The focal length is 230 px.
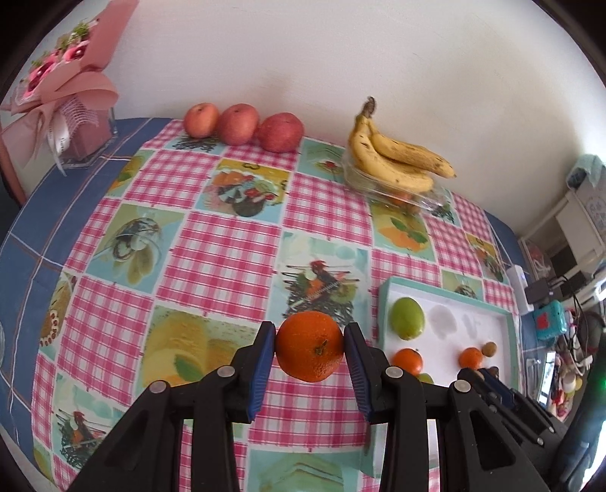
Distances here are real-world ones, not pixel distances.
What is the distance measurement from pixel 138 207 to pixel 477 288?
547 mm

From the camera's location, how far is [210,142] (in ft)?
1.143

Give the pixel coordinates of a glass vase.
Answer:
(72, 110)

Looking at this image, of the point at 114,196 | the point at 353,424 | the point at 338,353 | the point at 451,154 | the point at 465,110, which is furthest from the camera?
the point at 451,154

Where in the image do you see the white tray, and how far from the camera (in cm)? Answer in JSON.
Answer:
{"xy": [489, 307], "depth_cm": 28.7}

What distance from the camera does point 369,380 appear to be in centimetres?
6.9

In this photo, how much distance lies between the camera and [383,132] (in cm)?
39.0

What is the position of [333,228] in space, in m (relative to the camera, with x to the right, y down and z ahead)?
(0.034, -0.051, 0.301)

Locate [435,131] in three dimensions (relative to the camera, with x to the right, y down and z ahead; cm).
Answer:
(26.4, -27.6, 36.3)

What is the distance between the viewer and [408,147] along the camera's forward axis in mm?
313

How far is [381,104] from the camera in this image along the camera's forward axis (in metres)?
0.342

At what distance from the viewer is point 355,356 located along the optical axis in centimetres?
8.6

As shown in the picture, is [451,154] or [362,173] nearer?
[362,173]

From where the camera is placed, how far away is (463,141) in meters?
0.363

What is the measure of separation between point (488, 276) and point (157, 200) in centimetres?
56.6

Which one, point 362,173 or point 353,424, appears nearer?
point 353,424

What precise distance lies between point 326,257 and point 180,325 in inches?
7.21

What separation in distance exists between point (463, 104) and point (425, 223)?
0.896 feet

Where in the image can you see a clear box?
[402,195]

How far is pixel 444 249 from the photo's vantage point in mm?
343
